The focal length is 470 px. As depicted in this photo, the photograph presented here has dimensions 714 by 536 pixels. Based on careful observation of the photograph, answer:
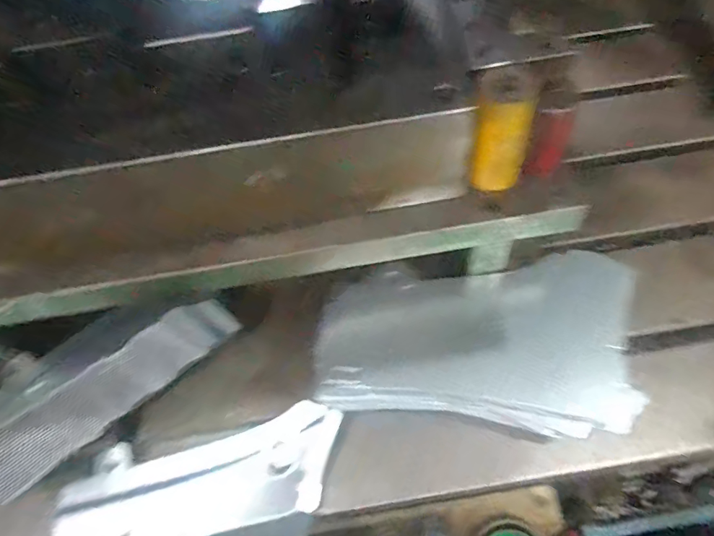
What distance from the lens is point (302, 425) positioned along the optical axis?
0.54 meters

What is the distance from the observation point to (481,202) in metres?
0.47

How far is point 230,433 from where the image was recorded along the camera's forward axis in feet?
1.87

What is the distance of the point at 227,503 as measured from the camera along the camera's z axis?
1.740ft

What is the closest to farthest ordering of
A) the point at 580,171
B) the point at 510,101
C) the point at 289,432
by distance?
the point at 510,101 < the point at 289,432 < the point at 580,171

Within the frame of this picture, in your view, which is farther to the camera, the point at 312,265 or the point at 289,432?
the point at 289,432

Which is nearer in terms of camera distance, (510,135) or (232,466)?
(510,135)

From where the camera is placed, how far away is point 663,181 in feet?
2.15

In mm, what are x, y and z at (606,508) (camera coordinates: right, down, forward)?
(400, 383, 730)

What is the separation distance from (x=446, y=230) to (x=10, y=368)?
1.685ft

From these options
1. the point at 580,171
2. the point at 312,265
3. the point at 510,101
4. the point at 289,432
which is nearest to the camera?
the point at 510,101

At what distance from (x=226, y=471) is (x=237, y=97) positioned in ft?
1.31

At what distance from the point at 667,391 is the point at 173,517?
0.58 meters

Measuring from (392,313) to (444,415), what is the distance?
0.461ft

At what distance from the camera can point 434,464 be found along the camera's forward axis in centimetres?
56.4

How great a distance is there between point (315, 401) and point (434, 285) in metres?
0.19

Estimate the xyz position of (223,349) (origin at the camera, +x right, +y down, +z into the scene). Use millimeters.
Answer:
(-159, 99, 589)

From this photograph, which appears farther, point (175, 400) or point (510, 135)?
point (175, 400)

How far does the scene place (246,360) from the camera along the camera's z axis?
23.01 inches

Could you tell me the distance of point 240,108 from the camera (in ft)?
1.35

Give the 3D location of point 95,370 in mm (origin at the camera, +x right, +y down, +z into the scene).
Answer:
(-260, 103, 502)

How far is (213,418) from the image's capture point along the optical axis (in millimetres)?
584

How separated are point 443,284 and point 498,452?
8.32 inches
